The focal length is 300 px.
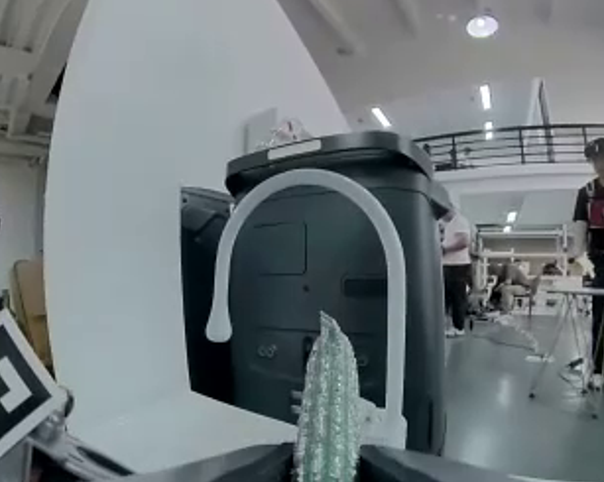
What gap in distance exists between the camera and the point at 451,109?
16.983ft

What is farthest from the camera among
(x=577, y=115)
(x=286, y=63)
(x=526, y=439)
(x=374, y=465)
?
(x=577, y=115)

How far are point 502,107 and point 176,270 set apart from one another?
6.204 m

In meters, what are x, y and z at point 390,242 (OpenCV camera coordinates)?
(0.074, 0.000, 0.243)

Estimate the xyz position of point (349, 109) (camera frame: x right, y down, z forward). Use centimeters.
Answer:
(92.3, -274.6, 601.8)

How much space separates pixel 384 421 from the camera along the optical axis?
0.228m

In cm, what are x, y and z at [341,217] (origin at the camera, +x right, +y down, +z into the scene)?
(8.4, -5.2, 64.2)

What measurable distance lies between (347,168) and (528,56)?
5.771 meters

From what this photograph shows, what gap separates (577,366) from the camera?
1603mm

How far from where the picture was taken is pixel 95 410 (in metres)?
0.464

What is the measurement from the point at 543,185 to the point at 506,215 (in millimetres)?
1029

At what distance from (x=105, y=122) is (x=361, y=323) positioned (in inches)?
26.29

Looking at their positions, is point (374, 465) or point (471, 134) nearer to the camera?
point (374, 465)

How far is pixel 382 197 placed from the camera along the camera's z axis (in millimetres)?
624

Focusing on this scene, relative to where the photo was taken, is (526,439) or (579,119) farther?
(579,119)

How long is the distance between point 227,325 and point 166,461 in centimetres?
24.2

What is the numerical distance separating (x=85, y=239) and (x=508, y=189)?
227.99 inches

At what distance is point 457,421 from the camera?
1.282 m

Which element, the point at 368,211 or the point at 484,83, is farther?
the point at 484,83

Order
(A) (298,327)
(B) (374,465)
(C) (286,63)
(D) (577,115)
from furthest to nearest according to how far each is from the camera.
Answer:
(D) (577,115)
(C) (286,63)
(A) (298,327)
(B) (374,465)

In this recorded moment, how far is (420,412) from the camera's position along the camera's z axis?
1.774ft

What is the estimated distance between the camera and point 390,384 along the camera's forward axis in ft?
0.761

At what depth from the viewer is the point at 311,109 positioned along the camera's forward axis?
286.9cm
